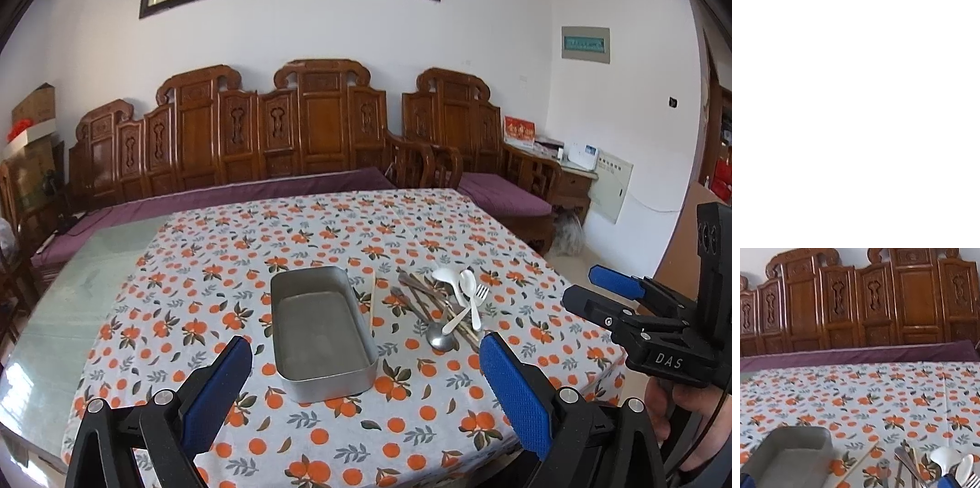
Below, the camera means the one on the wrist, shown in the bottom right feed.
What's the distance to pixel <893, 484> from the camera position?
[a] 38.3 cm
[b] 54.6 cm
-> a
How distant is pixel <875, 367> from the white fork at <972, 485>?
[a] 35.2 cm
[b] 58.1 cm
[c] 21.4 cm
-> b
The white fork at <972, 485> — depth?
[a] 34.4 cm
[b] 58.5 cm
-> a
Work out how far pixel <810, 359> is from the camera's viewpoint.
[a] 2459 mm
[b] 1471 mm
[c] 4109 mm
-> b
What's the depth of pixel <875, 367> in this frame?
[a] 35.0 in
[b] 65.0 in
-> a
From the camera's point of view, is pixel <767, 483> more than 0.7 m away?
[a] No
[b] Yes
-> a
